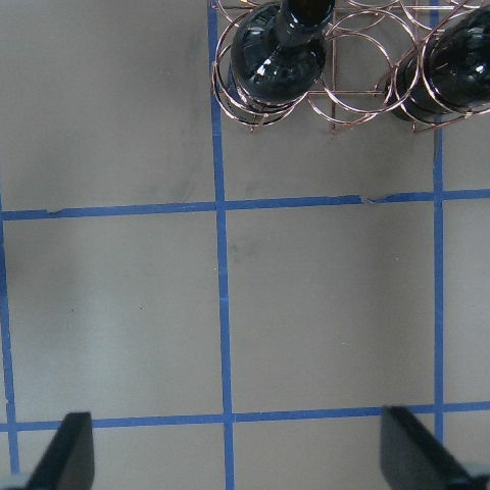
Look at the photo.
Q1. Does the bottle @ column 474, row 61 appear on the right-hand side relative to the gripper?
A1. Yep.

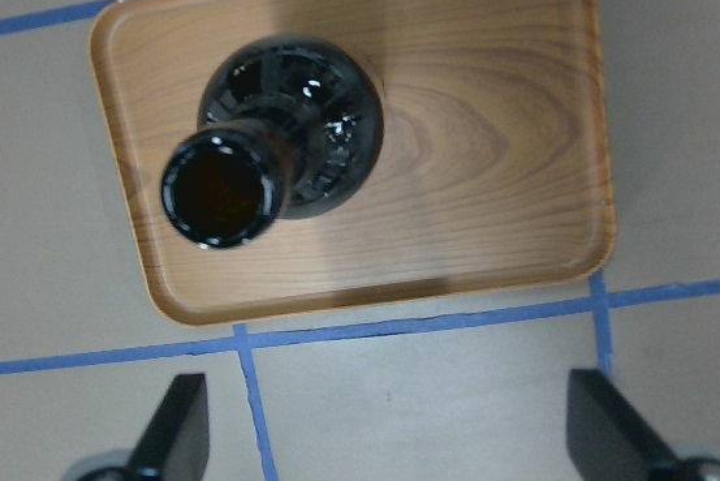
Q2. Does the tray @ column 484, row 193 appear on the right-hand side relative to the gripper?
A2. Yep.

